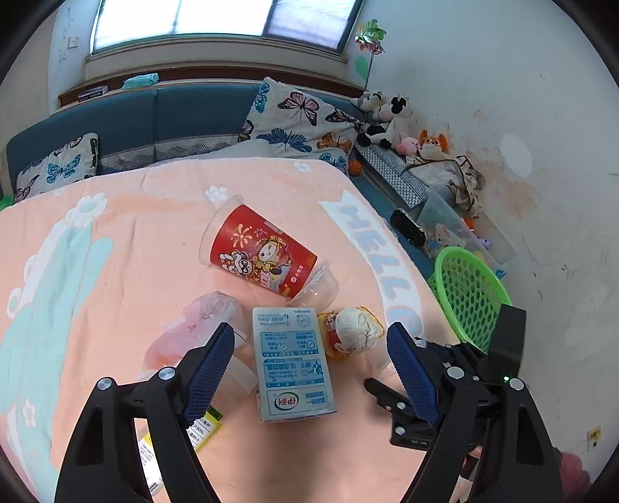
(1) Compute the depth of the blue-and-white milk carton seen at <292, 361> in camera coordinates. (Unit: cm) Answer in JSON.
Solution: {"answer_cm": 19.3}
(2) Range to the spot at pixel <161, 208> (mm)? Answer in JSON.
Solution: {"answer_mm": 312}
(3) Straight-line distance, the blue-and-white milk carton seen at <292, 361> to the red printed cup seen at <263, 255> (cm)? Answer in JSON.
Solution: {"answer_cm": 10.6}
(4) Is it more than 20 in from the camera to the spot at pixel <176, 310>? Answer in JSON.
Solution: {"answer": false}
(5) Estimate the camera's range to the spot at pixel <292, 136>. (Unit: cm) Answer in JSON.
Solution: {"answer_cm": 99.1}
